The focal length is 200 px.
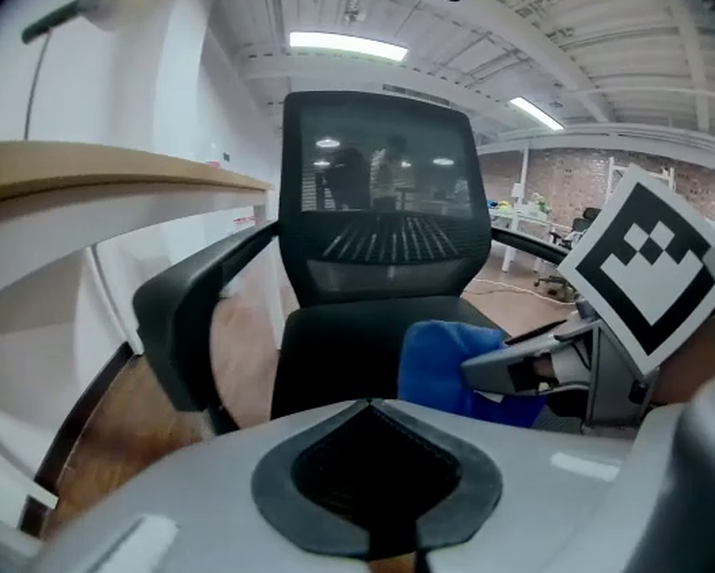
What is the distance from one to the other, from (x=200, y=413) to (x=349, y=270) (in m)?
0.384

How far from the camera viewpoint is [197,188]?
26.5 centimetres

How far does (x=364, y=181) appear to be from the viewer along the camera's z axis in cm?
42.3

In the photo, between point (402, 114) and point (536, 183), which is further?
point (536, 183)

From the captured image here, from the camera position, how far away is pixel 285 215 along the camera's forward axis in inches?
14.85

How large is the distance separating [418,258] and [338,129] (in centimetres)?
35.1

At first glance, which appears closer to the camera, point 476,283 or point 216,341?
point 216,341

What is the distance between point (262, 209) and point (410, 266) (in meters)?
0.584

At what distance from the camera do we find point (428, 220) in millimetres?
453

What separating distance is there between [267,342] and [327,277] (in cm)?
79.1

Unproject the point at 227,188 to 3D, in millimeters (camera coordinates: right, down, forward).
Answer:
(-273, -210, 374)

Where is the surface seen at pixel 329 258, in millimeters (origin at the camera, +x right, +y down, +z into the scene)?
(-60, -59, 427)

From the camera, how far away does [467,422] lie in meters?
0.069

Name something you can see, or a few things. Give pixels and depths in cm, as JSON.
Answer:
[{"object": "cloth", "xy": [438, 361], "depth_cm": 17.7}]

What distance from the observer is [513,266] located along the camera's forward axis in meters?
2.562

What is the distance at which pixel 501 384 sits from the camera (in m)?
0.118

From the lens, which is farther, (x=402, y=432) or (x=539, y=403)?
(x=539, y=403)

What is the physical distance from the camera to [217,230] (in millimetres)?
1678
